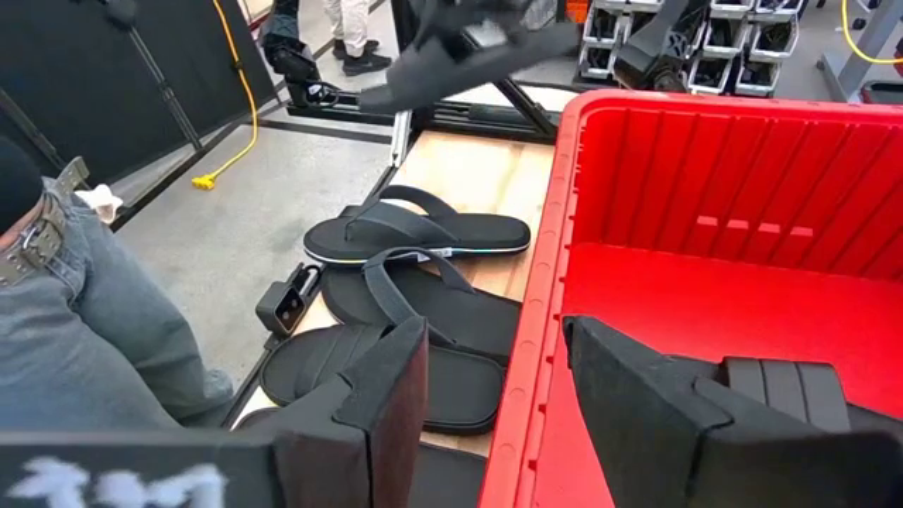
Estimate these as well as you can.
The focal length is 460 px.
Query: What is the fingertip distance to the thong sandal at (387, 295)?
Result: My estimate: 0.412 m.
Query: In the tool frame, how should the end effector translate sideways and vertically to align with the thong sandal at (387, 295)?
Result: It's 0.085 m to the left and 0.165 m down.
